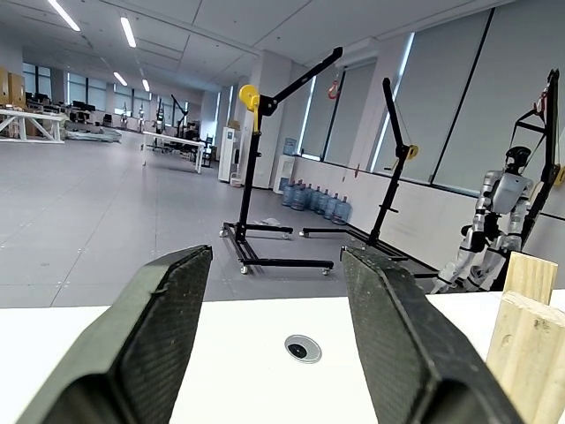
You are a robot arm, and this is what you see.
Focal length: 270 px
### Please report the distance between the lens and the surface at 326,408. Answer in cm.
32.5

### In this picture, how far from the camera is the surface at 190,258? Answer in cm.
8.2

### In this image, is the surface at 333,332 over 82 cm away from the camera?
No

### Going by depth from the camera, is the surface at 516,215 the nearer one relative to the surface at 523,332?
No

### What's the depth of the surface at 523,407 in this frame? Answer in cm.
13.7

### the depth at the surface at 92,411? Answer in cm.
5.7

